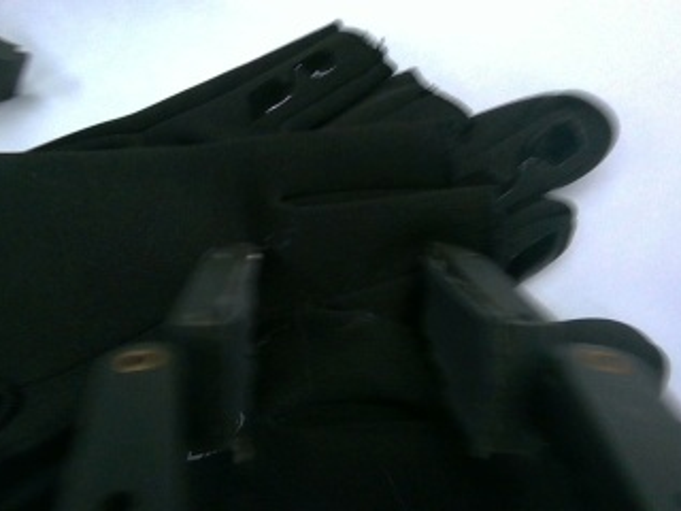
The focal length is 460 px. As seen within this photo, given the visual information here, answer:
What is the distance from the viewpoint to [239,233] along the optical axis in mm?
112

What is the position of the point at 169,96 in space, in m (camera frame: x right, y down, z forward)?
(-0.056, -0.052, 0.145)

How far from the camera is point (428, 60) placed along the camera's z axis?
162mm

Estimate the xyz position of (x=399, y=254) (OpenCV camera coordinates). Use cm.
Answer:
(1.3, 0.0, 11.1)

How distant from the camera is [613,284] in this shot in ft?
0.424

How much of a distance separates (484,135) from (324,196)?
0.048m

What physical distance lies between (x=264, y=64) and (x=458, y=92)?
0.065 meters

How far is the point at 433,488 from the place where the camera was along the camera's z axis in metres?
0.089

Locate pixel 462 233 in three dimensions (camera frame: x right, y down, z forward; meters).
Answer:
(0.029, -0.005, 0.113)

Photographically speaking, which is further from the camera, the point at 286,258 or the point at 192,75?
the point at 192,75

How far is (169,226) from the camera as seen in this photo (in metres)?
0.110

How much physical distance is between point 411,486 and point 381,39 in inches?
5.65

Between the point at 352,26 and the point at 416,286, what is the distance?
0.111m

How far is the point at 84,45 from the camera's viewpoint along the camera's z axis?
165mm

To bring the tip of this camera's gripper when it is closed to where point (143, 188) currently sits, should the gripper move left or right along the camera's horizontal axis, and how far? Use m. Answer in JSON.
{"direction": "left", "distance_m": 0.048}

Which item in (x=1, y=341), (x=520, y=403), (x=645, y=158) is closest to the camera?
(x=520, y=403)

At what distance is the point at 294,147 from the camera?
0.117 m

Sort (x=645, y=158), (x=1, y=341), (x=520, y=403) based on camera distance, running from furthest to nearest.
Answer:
(x=645, y=158) → (x=1, y=341) → (x=520, y=403)

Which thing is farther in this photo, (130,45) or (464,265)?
(130,45)

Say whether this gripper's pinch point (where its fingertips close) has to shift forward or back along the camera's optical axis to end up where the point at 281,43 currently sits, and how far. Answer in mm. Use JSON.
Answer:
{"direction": "forward", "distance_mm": 53}

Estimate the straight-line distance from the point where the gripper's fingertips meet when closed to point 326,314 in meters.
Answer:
0.010

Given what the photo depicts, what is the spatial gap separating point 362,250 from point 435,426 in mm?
41

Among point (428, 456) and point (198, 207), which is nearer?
point (428, 456)

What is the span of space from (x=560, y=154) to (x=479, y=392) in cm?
7.8

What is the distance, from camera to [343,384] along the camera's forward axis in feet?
0.313

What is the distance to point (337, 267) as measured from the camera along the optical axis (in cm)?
10.8

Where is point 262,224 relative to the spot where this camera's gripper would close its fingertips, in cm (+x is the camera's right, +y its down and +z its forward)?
(-1.8, -1.4, -0.1)
